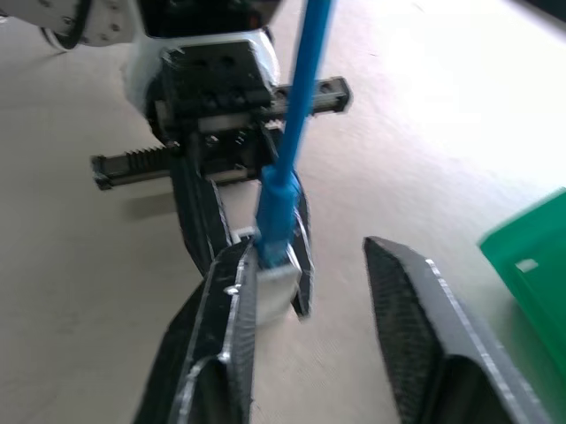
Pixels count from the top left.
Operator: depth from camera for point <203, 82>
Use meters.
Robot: about 0.119 meters
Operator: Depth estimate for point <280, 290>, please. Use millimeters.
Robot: about 107 millimeters
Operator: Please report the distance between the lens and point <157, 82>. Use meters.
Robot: about 0.130 meters
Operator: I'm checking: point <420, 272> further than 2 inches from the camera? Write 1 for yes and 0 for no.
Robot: 1
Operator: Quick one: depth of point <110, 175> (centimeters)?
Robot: about 13.7 centimeters
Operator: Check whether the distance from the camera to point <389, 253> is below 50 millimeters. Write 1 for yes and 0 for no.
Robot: 0
